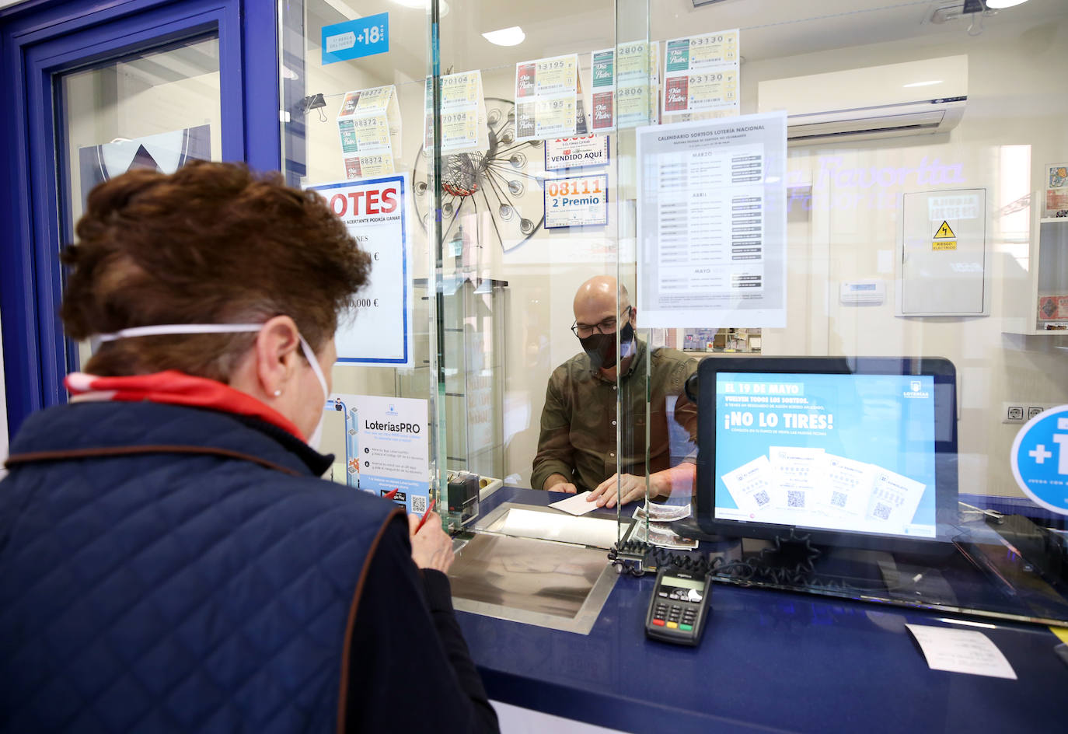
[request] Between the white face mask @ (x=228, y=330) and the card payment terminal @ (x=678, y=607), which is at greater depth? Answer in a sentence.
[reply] Comparing the white face mask @ (x=228, y=330) with the card payment terminal @ (x=678, y=607), the object at greater depth is the card payment terminal.
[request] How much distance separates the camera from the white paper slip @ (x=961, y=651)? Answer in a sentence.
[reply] The white paper slip @ (x=961, y=651) appears at a camera distance of 74.8 centimetres.
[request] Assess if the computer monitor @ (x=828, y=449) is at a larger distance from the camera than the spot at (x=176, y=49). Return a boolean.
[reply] false
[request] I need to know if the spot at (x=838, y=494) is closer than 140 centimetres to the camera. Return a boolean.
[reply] true
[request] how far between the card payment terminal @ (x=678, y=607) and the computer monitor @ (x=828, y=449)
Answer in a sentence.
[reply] The 3D distance between the card payment terminal @ (x=678, y=607) and the computer monitor @ (x=828, y=449) comes to 29.8 centimetres.
